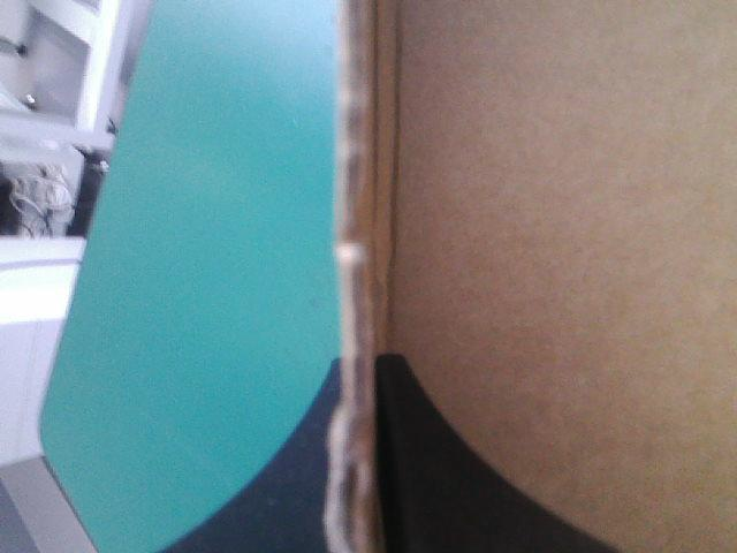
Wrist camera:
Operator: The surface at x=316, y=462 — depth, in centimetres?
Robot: 7.8 cm
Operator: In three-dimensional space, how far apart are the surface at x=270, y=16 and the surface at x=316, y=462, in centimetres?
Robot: 32.0 cm
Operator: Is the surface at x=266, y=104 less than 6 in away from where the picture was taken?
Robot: No
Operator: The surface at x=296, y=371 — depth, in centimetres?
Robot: 34.2 cm
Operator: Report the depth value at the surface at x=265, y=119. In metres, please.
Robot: 0.349 m
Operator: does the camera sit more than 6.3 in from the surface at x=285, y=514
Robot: No
